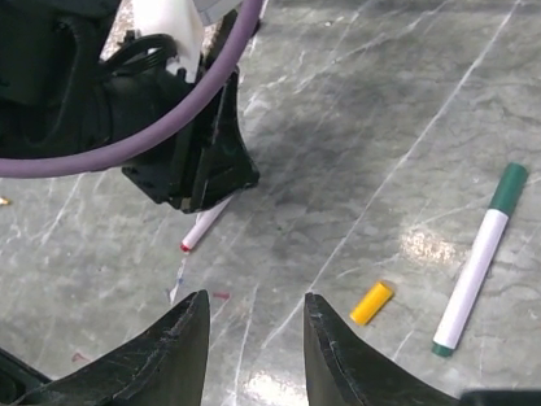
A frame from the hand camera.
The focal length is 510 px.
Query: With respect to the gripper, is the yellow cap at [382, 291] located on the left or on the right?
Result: Right.
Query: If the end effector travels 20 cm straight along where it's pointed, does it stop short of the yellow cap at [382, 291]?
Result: no
